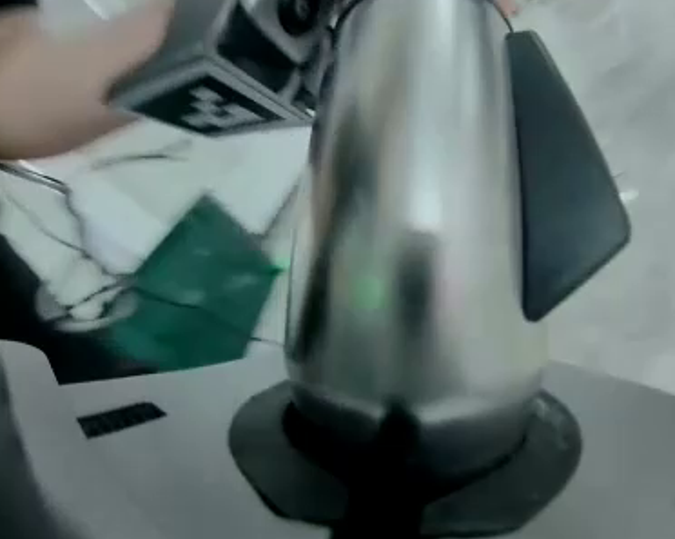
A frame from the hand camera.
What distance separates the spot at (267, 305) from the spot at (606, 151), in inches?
53.7

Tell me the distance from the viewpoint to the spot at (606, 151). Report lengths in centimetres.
36.2

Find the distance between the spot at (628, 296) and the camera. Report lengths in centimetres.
28.1

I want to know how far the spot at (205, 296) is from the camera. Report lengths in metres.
1.147

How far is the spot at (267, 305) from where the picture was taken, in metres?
1.326

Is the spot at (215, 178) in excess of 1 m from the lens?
yes

